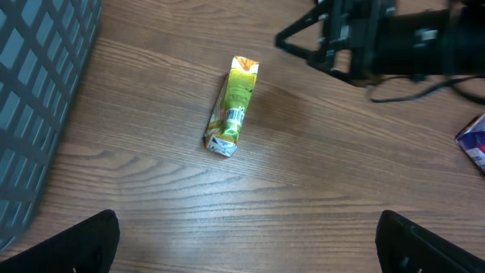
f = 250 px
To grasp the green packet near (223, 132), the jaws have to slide left.
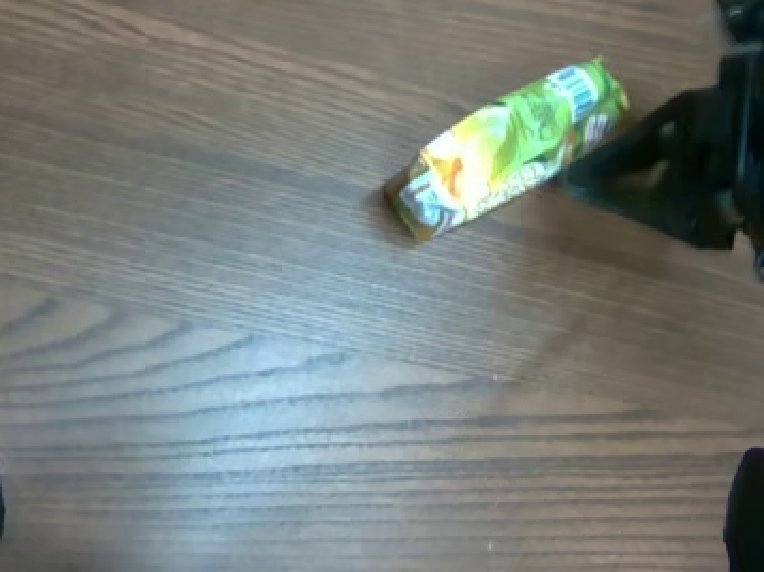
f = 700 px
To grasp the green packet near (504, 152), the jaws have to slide right.
